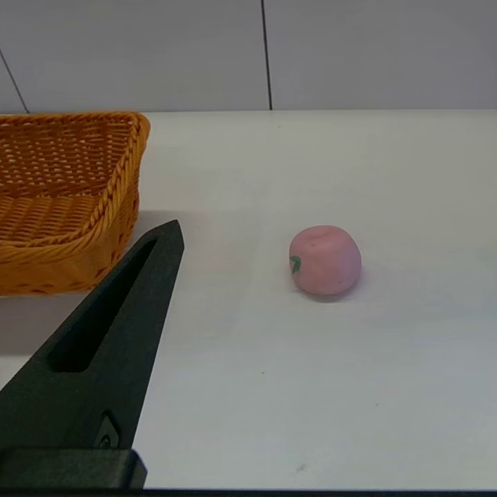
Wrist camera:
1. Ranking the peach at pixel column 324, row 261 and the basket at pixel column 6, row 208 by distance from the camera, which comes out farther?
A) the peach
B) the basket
B)
